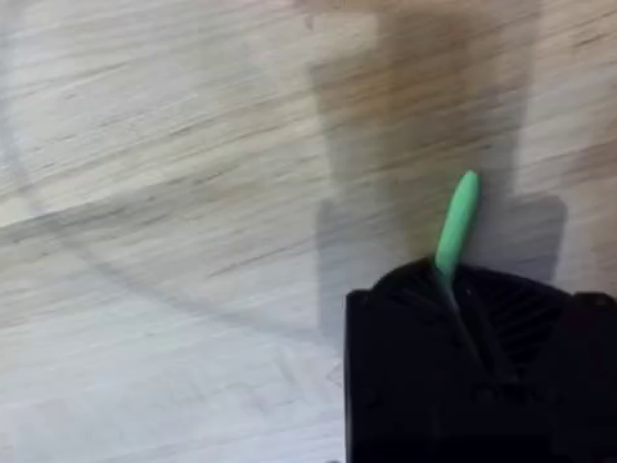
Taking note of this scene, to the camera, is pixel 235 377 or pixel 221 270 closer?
pixel 221 270

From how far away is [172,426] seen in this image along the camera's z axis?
24.8 centimetres

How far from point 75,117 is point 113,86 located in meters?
0.02

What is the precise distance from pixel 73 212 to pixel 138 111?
0.175ft

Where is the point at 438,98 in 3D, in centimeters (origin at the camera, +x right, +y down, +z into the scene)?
(5.0, -5.1, 17.6)

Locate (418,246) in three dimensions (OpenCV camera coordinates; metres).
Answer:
(0.048, 0.006, 0.201)

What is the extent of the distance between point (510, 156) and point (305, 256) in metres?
0.10

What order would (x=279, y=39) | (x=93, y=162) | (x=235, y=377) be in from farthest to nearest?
(x=235, y=377)
(x=93, y=162)
(x=279, y=39)

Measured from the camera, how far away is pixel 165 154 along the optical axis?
19.0 cm

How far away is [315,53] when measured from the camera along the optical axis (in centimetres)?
17.2

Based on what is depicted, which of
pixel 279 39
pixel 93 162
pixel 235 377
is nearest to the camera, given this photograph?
pixel 279 39

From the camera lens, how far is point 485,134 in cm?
18.0

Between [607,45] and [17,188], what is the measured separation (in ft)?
0.77

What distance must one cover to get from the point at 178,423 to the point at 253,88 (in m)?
0.17

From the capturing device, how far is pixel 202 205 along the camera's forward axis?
19.8cm

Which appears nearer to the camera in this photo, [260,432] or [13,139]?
[13,139]

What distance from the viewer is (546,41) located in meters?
0.17

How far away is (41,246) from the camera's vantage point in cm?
20.9

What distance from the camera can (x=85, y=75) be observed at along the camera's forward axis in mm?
179

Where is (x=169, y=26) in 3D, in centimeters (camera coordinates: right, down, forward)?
(-4.9, -7.3, 17.1)

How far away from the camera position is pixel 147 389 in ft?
0.78

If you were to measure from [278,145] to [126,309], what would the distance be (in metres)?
0.10
